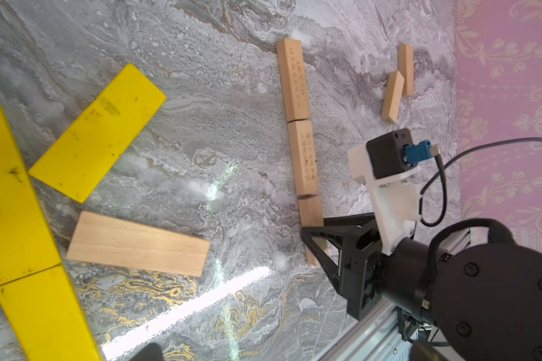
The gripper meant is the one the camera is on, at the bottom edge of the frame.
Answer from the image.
Prompt: Say whether the slanted wood block at pixel x=298, y=129 is less than 6 inches from the pincer tips.
(A) Yes (B) No
Response: B

Prompt: Estimate the left/right move needed to align the gripper with the slanted yellow block at pixel x=79, y=158.
(A) right by 5 inches (B) left by 5 inches
Response: B

Prompt: Estimate the distance from the camera to the slanted yellow block at pixel x=79, y=158.
(A) 6 inches (B) 3 inches
Response: A

